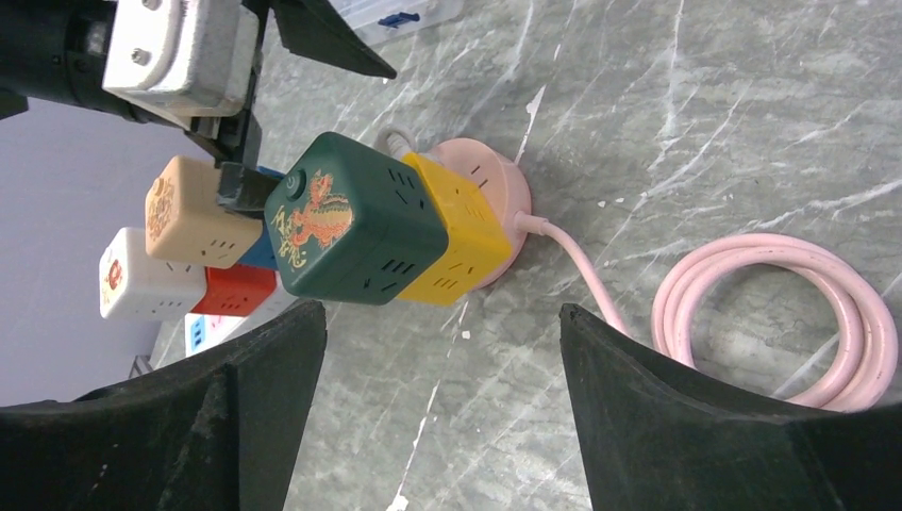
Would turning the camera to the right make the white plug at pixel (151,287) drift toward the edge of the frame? yes
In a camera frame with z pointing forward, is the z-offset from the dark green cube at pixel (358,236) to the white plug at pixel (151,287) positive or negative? positive
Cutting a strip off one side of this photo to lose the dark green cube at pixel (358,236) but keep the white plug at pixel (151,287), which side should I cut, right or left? right
